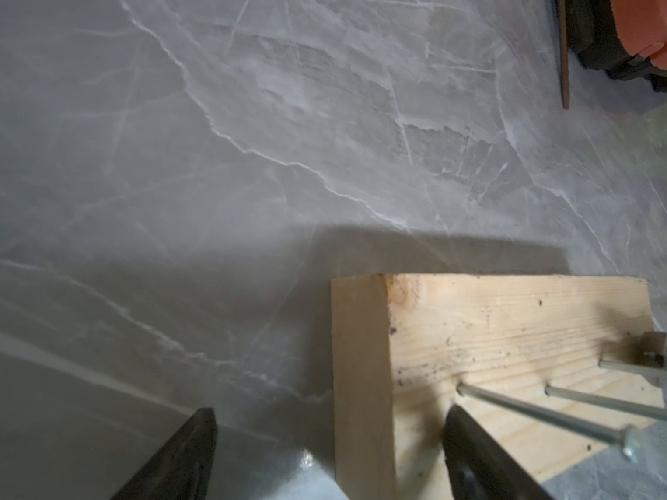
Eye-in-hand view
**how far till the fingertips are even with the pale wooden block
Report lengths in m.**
0.030

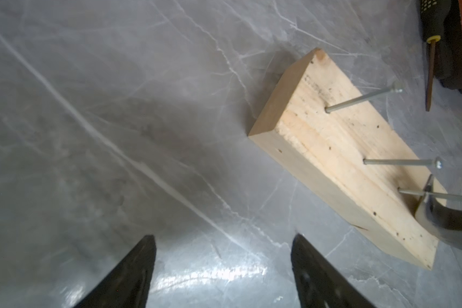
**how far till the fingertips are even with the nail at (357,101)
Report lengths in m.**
0.061

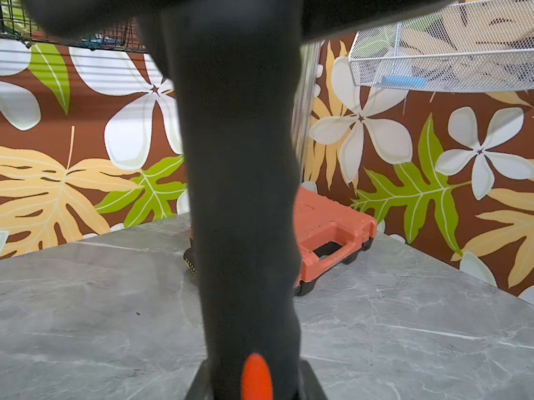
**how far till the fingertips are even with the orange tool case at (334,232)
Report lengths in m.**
0.367

